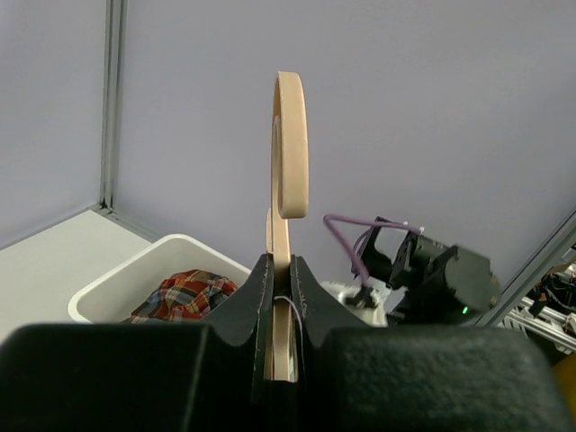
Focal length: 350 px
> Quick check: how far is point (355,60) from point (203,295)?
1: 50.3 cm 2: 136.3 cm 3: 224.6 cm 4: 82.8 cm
1
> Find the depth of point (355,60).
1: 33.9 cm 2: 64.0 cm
2
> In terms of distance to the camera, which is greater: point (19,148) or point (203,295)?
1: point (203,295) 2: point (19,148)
2
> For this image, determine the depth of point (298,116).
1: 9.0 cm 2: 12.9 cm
1
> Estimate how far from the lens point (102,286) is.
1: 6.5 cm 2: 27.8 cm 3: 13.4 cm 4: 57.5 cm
4
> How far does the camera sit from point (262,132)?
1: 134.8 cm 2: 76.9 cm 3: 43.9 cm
2
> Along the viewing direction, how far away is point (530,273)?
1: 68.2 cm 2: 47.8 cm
1
